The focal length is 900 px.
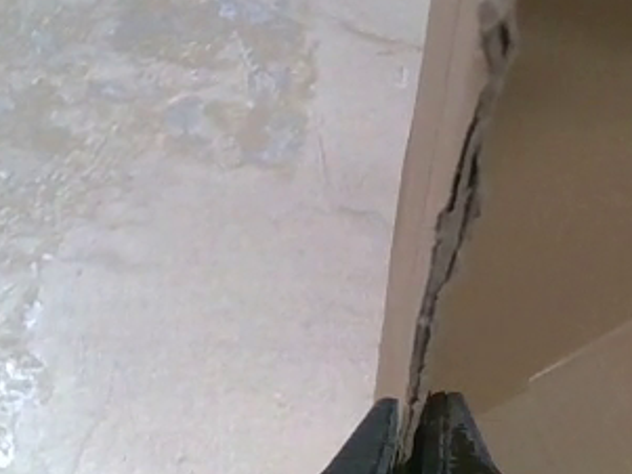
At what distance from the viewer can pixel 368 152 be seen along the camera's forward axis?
334 millimetres

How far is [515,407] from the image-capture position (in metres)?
0.296

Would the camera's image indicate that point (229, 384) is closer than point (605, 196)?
No

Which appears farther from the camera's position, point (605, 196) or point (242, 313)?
point (242, 313)

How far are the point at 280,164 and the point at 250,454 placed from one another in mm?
103

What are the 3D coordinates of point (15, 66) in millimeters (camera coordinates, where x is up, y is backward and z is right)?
(57, -325, -99)

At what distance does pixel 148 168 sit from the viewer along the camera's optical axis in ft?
1.037

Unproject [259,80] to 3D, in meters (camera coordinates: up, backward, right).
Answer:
(0.057, -0.340, -0.019)

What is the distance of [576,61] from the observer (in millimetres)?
178

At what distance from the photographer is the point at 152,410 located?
280 millimetres

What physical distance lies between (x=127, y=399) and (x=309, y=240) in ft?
0.260

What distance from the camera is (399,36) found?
35.9cm

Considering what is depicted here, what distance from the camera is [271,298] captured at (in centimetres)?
30.2

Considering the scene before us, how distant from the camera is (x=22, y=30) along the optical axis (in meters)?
0.332

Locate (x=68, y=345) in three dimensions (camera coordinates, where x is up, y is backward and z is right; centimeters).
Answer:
(-3.3, -28.5, -7.2)

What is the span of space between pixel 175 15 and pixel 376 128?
85 mm

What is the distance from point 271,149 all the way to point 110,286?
0.074 metres

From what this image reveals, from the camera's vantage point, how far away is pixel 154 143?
32.1 centimetres

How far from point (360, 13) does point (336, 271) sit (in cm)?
11.4

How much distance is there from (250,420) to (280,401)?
0.43 inches
